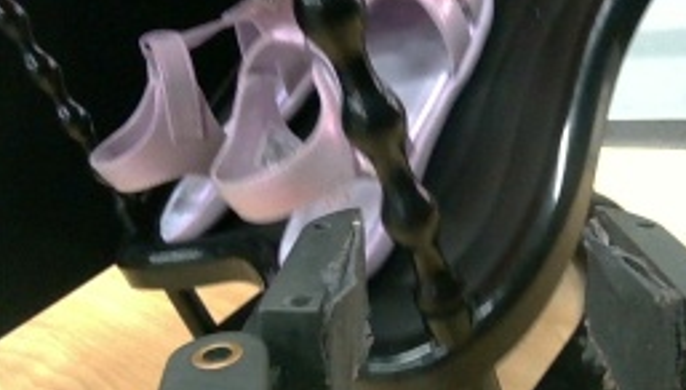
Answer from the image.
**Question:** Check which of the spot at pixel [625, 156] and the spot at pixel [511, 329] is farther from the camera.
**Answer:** spot at pixel [625, 156]

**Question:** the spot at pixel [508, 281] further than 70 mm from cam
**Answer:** yes

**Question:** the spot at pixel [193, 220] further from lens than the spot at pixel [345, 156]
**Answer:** yes

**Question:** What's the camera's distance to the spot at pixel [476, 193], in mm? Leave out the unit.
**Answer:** 207

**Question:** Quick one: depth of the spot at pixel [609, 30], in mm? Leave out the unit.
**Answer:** 204

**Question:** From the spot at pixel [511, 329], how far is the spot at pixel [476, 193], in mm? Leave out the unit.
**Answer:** 57

